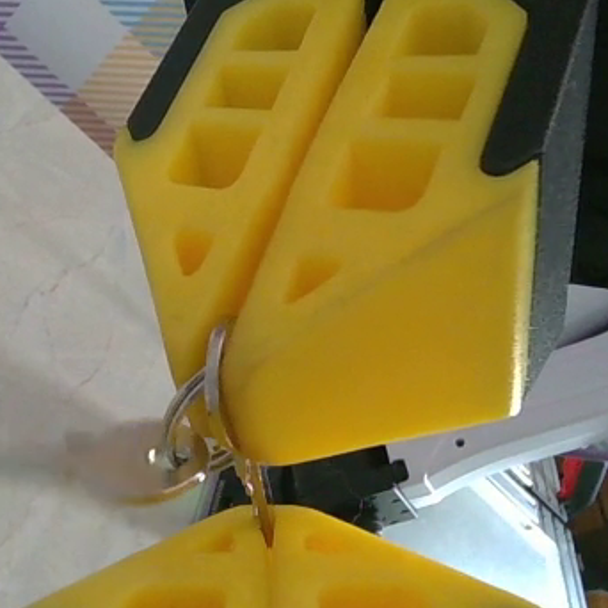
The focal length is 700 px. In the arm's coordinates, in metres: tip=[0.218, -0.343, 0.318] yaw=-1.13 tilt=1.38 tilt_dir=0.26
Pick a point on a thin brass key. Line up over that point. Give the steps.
Thin brass key: pixel (262, 516)
Where the gripper would land: (271, 547)
Gap right in the picture ≈ -0.008 m
Gap up in the picture ≈ -0.002 m
Picture right, in the arm's axes = (cos(yaw), sin(yaw)) = (cos(-1.13), sin(-1.13)) = (0.427, -0.904)
Picture up, in the arm's axes = (-sin(yaw), cos(yaw)) = (0.904, 0.427)
Move = gap right · picture right + gap up · picture up = -0.008 · (0.427, -0.904) + (-0.002) · (0.904, 0.427) = (-0.005, 0.006) m
New position = tip + move = (0.218, -0.343) + (-0.005, 0.006) = (0.213, -0.337) m
Distance to move = √((-0.005)² + 0.006²) = 0.008 m
Lined up already (within 0.02 m)? 0.008 < 0.02, so yes
